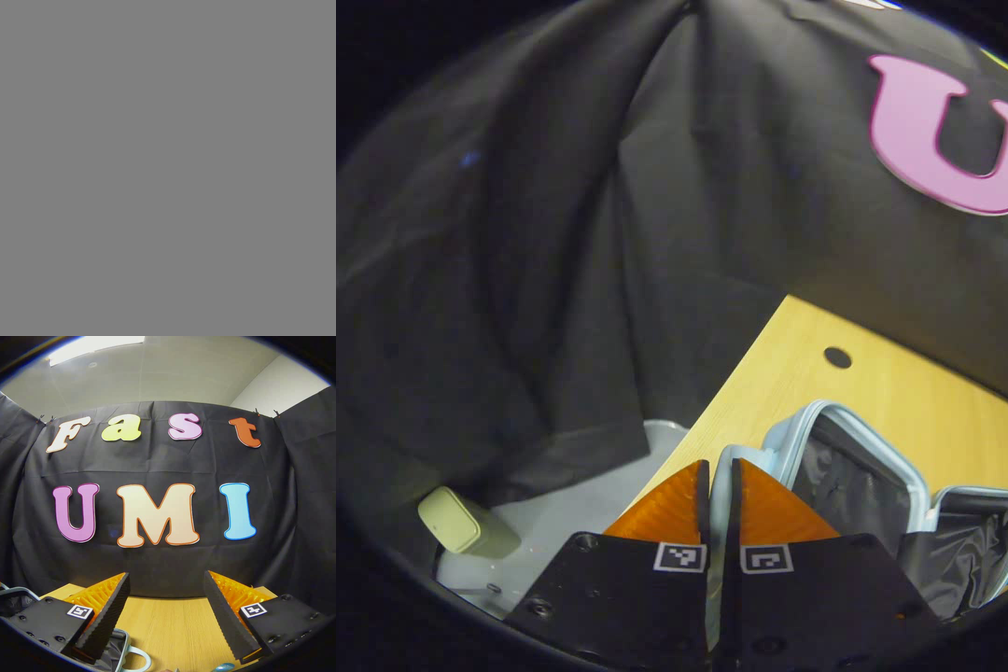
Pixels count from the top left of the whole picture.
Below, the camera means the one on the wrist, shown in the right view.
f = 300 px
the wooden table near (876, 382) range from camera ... 0.437 m.
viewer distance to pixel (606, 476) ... 0.927 m.
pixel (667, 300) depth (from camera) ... 0.711 m.
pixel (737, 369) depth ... 0.459 m.
